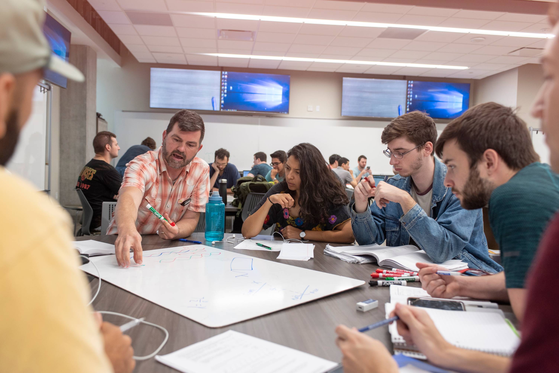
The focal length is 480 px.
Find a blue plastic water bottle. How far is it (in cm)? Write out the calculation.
Pixel: (215, 218)
Edges: (214, 240), (216, 193)
Apparent span = √((216 − 214)² + (240 − 193)²) = 47 px
Actual span ≈ 19.5 cm
Distance from the camera = focal length × actual span / apparent span = 480 × 19.5 / 47 = 199.1 cm
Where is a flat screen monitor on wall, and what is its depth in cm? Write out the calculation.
Pixel: (57, 47)
Edges: (53, 18), (60, 86)
Apparent span = √((60 − 53)² + (86 − 18)²) = 68 px
Actual span ≈ 58.7 cm
Distance from the camera = focal length × actual span / apparent span = 480 × 58.7 / 68 = 414.4 cm
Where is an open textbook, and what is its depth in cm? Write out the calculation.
Pixel: (389, 256)
Edges: (324, 249), (467, 264)
Apparent span = √((467 − 324)² + (264 − 249)²) = 144 px
Actual span ≈ 51.3 cm
Distance from the camera = focal length × actual span / apparent span = 480 × 51.3 / 144 = 171.0 cm
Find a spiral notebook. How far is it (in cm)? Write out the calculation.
Pixel: (464, 332)
Edges: (389, 329), (517, 337)
Apparent span = √((517 − 389)² + (337 − 329)²) = 128 px
Actual span ≈ 28.5 cm
Distance from the camera = focal length × actual span / apparent span = 480 × 28.5 / 128 = 106.9 cm
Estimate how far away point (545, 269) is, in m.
0.727
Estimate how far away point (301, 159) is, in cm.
233.7
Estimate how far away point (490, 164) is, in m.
1.237
